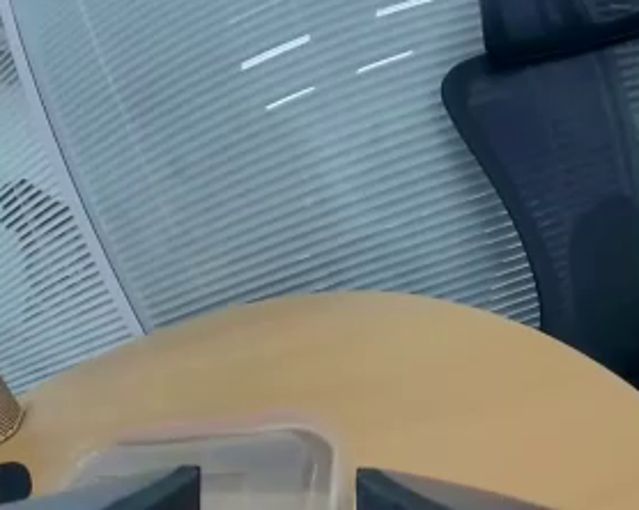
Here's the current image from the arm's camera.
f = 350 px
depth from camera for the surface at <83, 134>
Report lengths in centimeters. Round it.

62

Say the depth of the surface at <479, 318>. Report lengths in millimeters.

310

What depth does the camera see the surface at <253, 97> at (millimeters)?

614

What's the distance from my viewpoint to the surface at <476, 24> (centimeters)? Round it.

58

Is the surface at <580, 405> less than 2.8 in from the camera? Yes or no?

no

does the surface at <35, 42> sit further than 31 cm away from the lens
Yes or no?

yes

